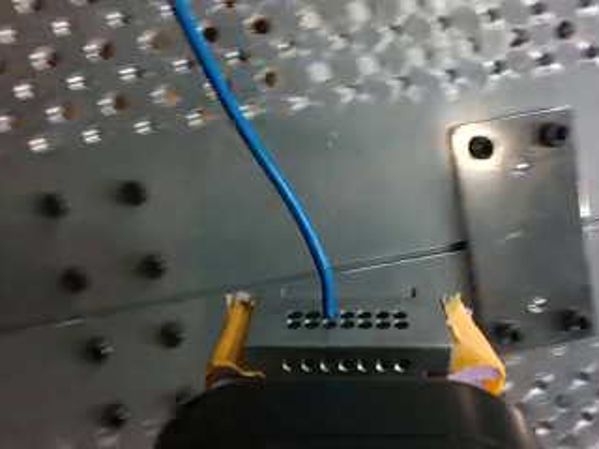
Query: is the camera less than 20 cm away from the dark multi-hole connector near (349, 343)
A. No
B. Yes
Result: B
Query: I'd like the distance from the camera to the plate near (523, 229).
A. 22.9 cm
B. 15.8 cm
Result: A
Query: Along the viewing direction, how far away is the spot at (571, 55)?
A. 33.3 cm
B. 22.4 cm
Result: B
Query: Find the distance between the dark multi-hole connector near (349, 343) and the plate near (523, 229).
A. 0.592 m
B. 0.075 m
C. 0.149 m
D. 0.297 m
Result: C
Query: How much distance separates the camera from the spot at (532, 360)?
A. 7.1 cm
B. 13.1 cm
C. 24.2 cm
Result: C
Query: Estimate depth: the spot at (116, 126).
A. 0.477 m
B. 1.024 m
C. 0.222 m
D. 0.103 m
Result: C
